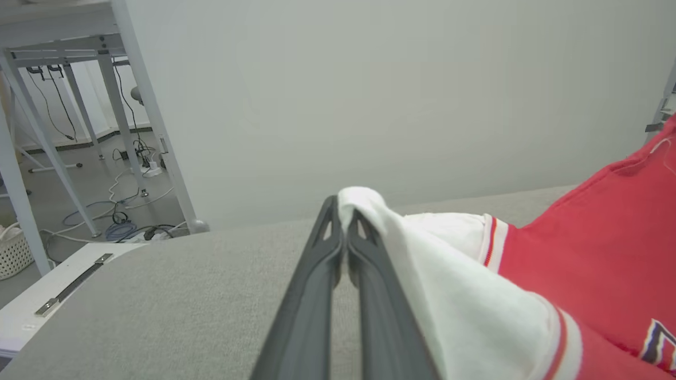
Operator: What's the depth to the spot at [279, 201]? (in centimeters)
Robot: About 69.1 cm
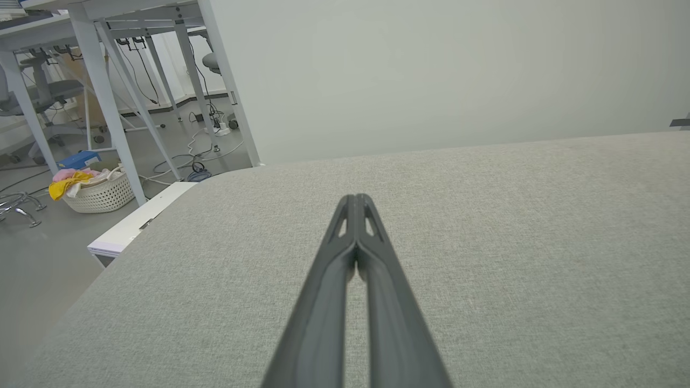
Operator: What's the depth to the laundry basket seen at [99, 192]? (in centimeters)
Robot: About 109.5 cm
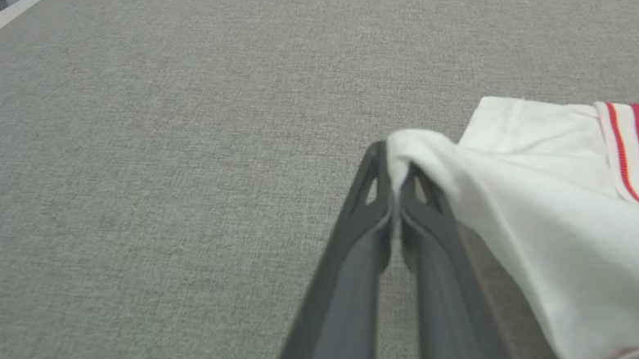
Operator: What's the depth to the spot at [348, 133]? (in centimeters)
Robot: About 20.6 cm
